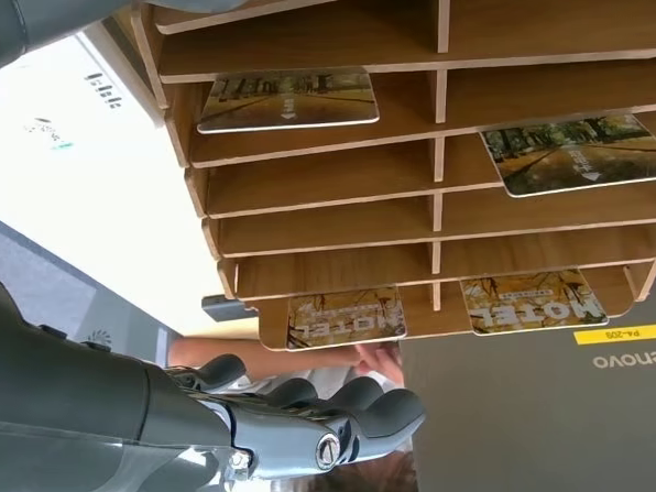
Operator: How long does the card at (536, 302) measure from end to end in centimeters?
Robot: 5.4 centimetres
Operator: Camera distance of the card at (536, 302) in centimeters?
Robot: 20.7 centimetres
